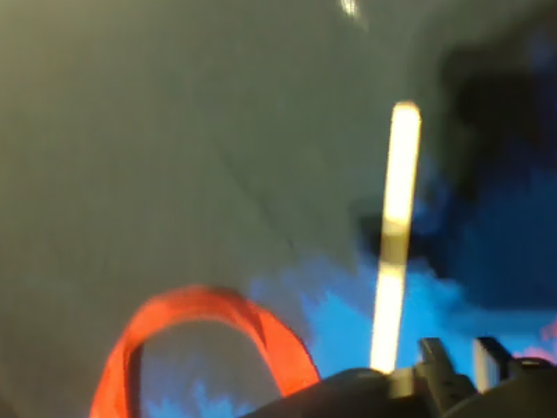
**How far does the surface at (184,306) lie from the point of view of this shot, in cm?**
Seen from the camera, the surface at (184,306) lies at a depth of 37.5 cm.

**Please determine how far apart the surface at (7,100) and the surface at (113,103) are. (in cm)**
A straight line from the surface at (7,100) to the surface at (113,103) would be 5.9 cm long.

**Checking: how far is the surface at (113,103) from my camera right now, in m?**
The depth of the surface at (113,103) is 0.362 m.

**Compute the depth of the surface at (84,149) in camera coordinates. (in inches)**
Seen from the camera, the surface at (84,149) lies at a depth of 14.6 in.

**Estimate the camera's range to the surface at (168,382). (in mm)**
The range from the camera to the surface at (168,382) is 403 mm.

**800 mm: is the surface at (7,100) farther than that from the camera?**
nope

